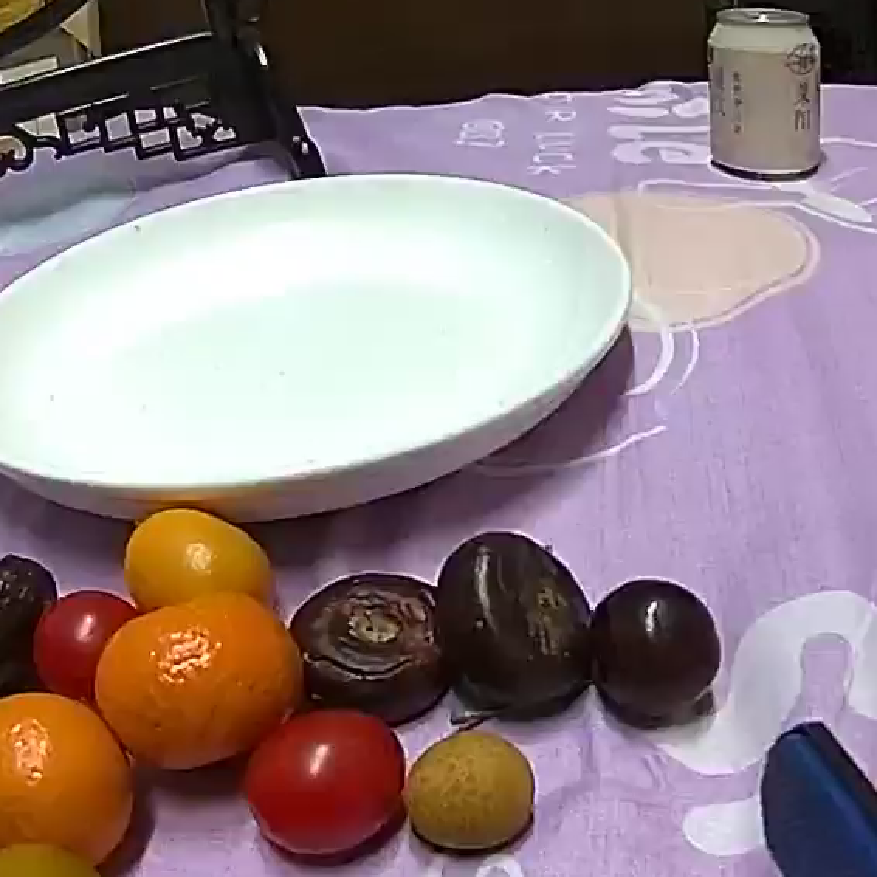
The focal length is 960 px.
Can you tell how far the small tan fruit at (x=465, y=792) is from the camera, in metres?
Approx. 0.176 metres

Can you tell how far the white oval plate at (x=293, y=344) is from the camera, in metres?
Approx. 0.373 metres

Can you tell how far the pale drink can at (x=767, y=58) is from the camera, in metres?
Approx. 0.447 metres

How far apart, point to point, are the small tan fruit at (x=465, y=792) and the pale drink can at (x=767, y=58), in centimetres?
Approx. 43.6 centimetres

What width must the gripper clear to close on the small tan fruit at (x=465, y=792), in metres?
Approx. 0.026 metres

